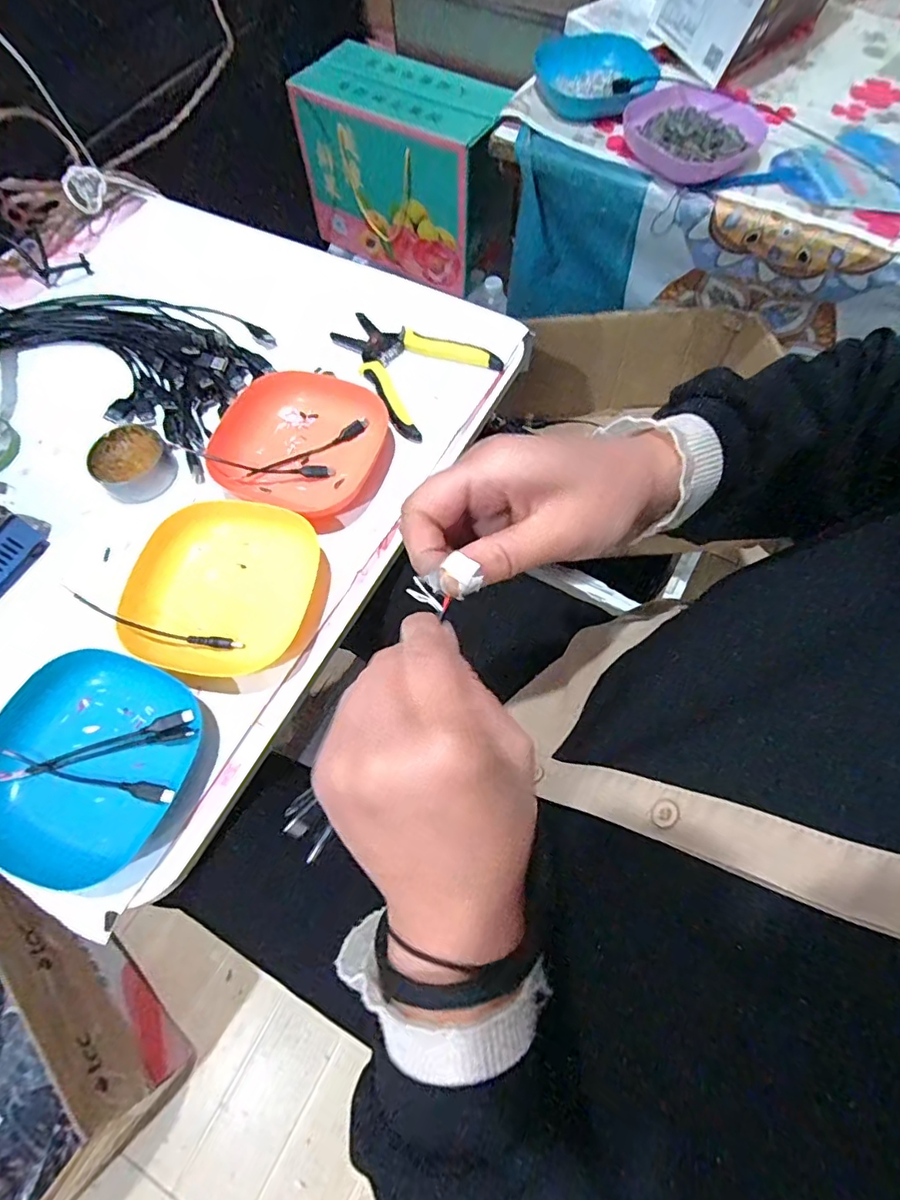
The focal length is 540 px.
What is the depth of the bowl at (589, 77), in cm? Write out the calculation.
Opposite edges: (534, 77), (660, 77)
True size ~ 15.2 cm
Size in the image = 660 - 534 = 126 px
Distance from the camera = focal length * true size / size in the image = 540 * 15.2 / 126 = 65.1 cm
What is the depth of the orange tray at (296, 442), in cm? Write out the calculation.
Opposite edges: (224, 413), (383, 480)
True size ~ 15.2 cm
Size in the image = sqrt((383 - 224)**2 + (480 - 413)**2) = 173 px
Distance from the camera = focal length * true size / size in the image = 540 * 15.2 / 173 = 47.4 cm
